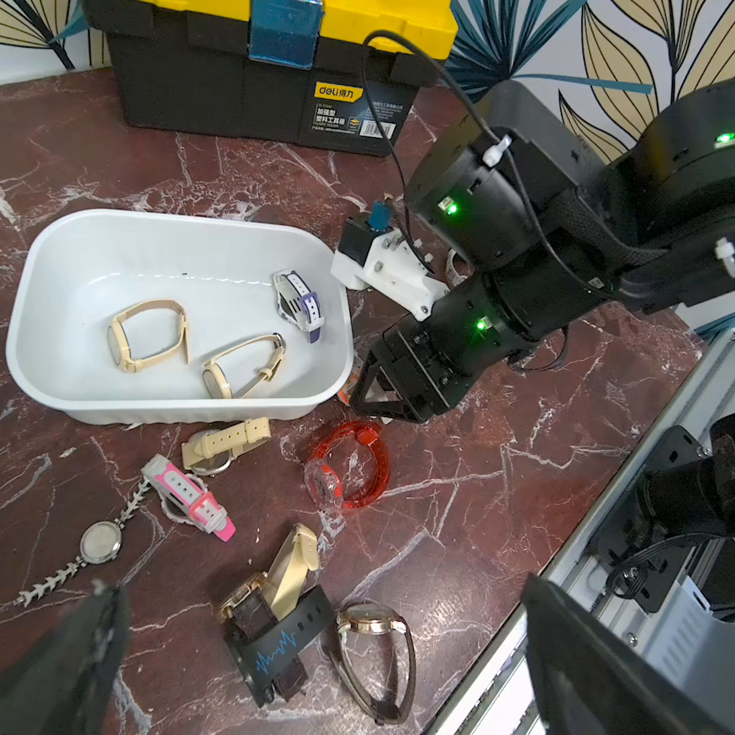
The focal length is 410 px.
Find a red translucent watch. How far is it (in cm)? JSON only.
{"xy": [352, 465], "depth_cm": 36.5}
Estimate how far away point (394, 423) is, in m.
0.391
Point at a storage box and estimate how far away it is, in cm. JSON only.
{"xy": [176, 225], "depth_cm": 35.4}
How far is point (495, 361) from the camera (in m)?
0.271
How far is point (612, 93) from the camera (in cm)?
55.0
